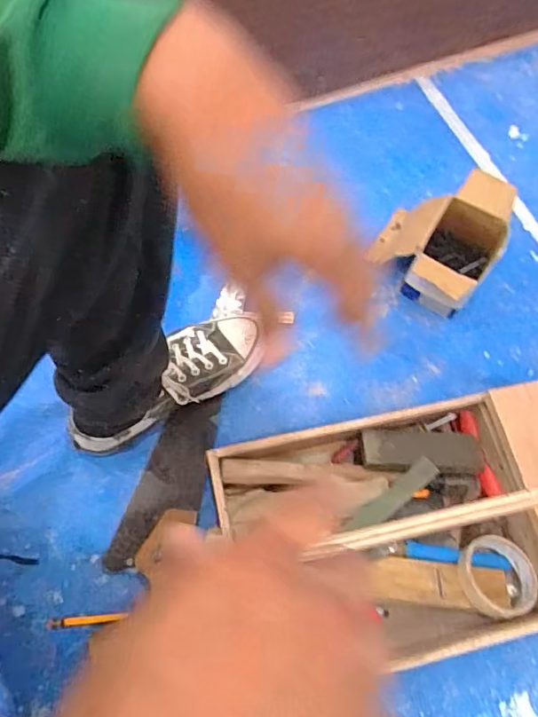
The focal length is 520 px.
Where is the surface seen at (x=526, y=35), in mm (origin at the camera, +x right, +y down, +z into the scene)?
(483, -607, 985)

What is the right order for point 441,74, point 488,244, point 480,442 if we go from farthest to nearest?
point 441,74
point 488,244
point 480,442

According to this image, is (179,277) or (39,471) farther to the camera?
(179,277)

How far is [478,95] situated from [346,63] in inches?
9.93

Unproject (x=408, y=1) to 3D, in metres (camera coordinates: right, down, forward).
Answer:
(0.214, -0.547, 0.802)

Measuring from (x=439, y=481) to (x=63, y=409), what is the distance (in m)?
0.50

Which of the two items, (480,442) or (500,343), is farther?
(500,343)

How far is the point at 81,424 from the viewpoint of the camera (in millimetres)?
628

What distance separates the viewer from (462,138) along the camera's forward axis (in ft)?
2.90

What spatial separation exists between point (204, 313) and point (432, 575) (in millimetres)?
470

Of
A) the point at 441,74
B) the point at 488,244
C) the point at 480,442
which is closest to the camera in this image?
the point at 480,442

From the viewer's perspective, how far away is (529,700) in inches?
23.64

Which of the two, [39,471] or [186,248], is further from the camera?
[186,248]

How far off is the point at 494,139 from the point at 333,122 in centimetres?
28.0

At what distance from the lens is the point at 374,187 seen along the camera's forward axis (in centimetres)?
88.1

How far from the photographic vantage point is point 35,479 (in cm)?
68.2

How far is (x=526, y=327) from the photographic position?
777mm

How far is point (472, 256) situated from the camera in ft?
2.56

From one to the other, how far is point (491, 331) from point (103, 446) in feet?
1.87

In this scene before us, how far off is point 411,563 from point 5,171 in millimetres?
562

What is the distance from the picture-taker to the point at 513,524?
0.64 meters

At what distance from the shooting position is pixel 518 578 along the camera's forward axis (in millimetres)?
634

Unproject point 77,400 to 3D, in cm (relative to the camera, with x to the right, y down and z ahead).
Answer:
(-21.2, 4.7, 58.0)
